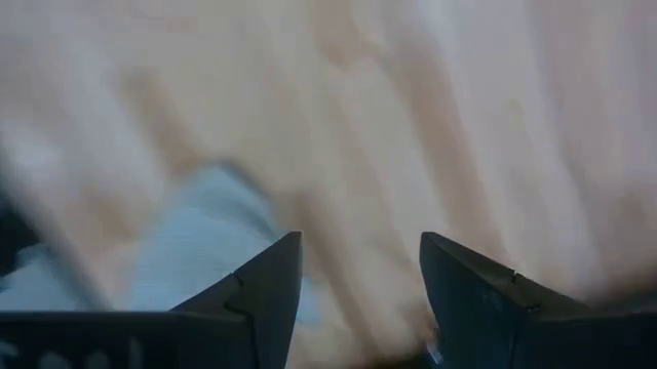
| offset to the pale blue cloth @ x=200, y=251, gripper frame | Left 5.4 inches, down 4.7 inches, forward 7.4 inches |
